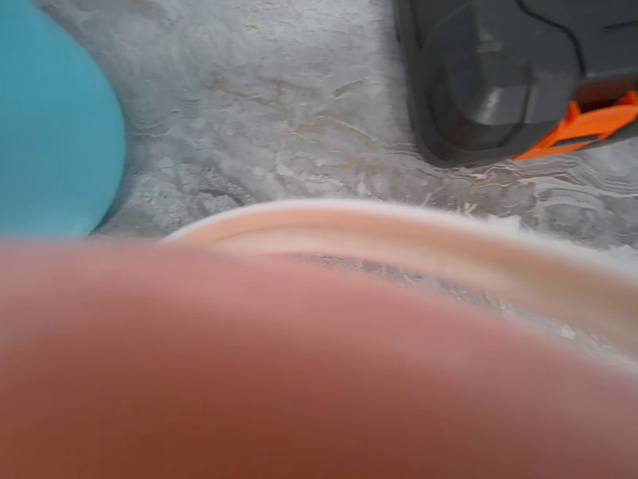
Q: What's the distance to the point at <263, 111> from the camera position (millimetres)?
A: 189 millimetres.
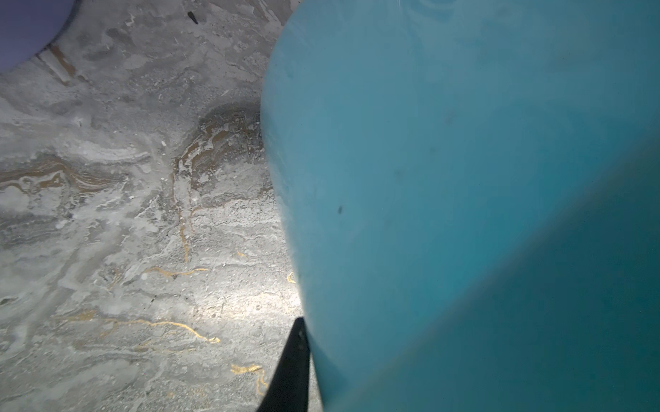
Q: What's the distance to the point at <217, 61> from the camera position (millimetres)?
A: 180 millimetres.
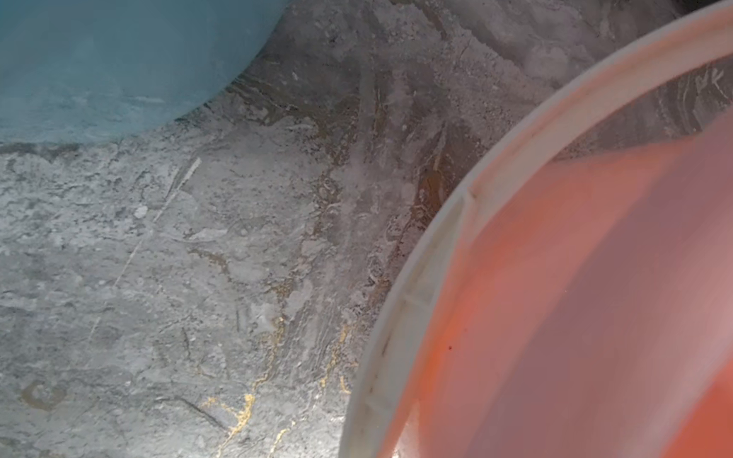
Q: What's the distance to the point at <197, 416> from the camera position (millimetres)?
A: 214 millimetres.
